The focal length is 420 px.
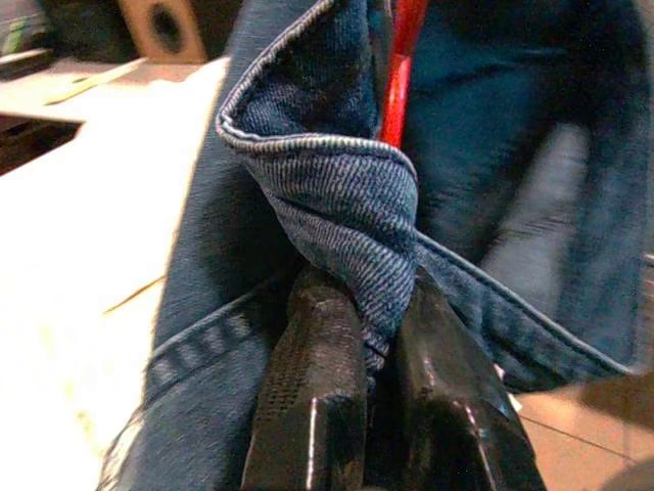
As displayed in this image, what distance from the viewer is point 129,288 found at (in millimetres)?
355

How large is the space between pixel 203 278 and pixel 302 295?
0.04m

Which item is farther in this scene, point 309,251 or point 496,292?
point 496,292

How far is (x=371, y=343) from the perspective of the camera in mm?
69

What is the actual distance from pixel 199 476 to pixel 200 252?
52mm

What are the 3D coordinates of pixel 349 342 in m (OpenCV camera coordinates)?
(0.003, 0.014, 0.063)

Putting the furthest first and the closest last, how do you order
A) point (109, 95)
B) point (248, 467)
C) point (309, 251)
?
point (109, 95)
point (309, 251)
point (248, 467)

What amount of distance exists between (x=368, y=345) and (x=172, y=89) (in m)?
0.55

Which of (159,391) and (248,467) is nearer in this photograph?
(248,467)

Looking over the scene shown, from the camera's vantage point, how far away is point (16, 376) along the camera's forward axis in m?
0.34

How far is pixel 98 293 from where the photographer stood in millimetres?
362

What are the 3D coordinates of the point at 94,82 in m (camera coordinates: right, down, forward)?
(-0.557, -0.392, 0.985)

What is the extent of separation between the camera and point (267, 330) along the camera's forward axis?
4.05 inches

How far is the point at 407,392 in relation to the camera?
0.06 meters

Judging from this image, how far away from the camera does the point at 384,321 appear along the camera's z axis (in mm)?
69

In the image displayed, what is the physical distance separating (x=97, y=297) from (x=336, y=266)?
35.2cm

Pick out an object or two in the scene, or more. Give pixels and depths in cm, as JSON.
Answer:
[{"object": "waistband", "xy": [352, 216], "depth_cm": 6.8}]

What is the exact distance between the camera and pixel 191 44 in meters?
1.00
